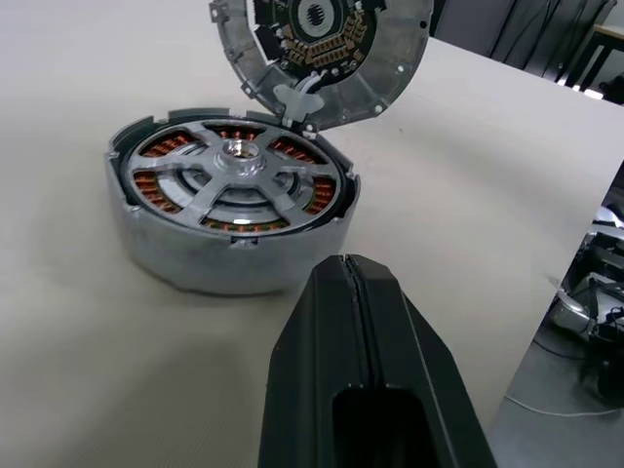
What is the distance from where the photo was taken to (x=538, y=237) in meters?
0.201

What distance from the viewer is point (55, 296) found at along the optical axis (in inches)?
4.54

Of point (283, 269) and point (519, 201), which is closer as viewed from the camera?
point (283, 269)

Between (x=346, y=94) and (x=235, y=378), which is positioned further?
(x=346, y=94)

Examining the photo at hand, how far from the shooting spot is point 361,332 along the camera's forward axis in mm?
65

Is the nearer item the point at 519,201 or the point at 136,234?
the point at 136,234

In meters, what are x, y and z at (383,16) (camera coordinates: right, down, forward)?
(0.025, -0.078, 0.134)

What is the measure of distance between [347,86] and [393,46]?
0.074 feet

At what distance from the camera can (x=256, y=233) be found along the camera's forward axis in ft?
0.398

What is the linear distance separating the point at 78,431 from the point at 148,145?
9.8cm

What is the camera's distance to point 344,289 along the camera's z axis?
0.075m

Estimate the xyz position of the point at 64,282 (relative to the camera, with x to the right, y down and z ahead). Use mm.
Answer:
(-78, 14, 120)

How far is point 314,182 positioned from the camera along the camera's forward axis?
14.9 cm

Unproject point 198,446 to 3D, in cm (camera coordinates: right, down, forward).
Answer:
(-2.8, 5.1, 9.3)

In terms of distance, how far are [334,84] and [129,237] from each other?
0.097 m

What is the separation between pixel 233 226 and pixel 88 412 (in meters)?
0.063

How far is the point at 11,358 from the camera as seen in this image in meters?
0.098

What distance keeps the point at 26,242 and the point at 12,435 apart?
6.7cm

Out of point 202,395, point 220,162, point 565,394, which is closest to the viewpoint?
point 202,395

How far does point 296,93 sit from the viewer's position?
0.157 m

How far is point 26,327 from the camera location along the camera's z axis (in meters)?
0.106

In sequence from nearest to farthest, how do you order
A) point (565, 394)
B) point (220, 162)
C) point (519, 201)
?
point (220, 162) → point (519, 201) → point (565, 394)

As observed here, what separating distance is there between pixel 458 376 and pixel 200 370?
0.241 ft
